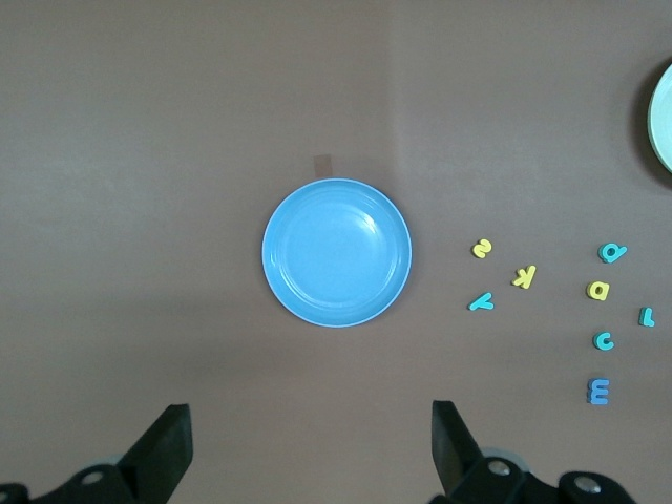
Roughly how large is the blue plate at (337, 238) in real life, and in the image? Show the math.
Real size ~ 19.8 cm
Edges: (337, 179), (337, 327)
Size in the image = 327 - 179 = 148 px
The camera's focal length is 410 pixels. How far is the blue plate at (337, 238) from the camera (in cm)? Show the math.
Depth = focal length * real size / size in the image = 410 * 19.8 / 148 = 54.9 cm
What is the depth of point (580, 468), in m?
0.58
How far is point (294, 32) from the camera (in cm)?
54.1
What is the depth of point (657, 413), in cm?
57.7
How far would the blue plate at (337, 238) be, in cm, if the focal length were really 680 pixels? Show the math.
Depth = focal length * real size / size in the image = 680 * 19.8 / 148 = 91.0 cm
